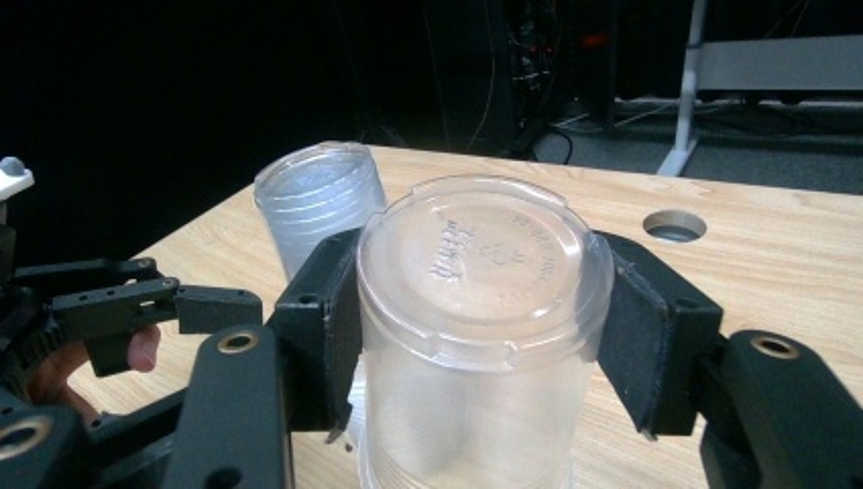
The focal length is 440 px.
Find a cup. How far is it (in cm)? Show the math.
Position in the image: (487, 274)
Opposite edges: (363, 332), (601, 332)
Size in the image = 601 - 363 = 238 px
Physical size ≈ 4.5 cm
Depth = focal length · physical size / size in the image = 440 · 4.5 / 238 = 8.3 cm
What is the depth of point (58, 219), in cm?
91.7
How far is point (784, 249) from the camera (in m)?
0.338
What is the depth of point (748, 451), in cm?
6.2
